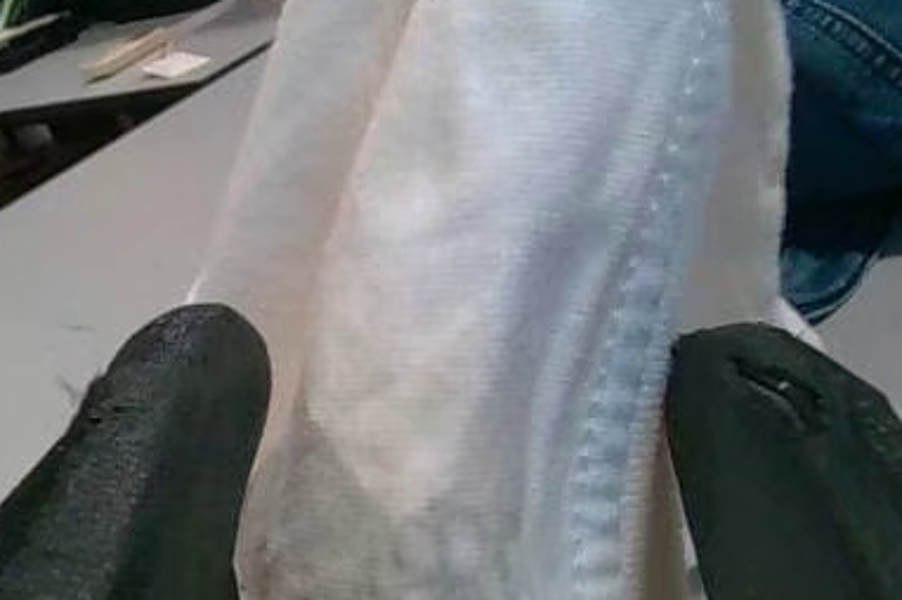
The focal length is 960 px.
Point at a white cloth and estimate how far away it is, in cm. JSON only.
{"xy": [525, 67], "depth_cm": 9.6}
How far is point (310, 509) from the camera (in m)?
0.096
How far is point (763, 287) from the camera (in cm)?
14.0
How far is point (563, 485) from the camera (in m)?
0.093
